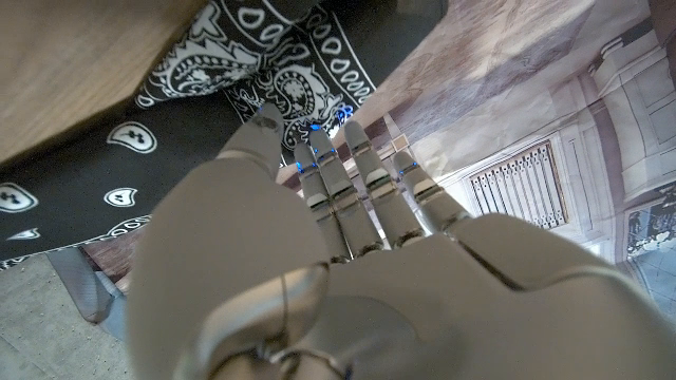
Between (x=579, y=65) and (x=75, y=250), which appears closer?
(x=579, y=65)

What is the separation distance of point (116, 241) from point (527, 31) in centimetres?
108.9

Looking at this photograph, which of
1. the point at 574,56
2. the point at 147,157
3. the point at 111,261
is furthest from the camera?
the point at 111,261

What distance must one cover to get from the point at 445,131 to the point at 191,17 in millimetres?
442

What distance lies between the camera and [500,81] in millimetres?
413

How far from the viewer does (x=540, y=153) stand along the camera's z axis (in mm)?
435

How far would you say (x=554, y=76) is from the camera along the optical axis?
0.401 m

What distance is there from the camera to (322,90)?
125 millimetres

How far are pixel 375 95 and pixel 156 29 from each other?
16.04 inches

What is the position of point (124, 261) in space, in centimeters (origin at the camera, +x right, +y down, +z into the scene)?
(-63.3, 18.2, 71.2)

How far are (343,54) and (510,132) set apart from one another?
0.451 meters

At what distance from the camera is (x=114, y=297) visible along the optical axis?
70.3cm

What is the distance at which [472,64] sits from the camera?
1.361ft

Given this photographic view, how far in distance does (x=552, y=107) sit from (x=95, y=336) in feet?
4.041

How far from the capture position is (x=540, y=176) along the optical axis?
0.451m

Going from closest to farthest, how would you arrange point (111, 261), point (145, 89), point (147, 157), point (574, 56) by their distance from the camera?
point (145, 89) < point (147, 157) < point (574, 56) < point (111, 261)

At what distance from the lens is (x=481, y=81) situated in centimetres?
41.8

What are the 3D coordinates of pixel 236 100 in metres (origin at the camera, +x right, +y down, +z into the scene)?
(-0.062, -0.056, 0.150)

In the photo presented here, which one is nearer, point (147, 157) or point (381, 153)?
point (147, 157)

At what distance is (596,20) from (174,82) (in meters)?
0.609

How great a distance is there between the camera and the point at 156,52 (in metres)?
0.110

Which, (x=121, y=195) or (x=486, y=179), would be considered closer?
(x=121, y=195)

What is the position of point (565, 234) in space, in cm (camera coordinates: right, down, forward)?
(49.3, 7.6, 49.7)
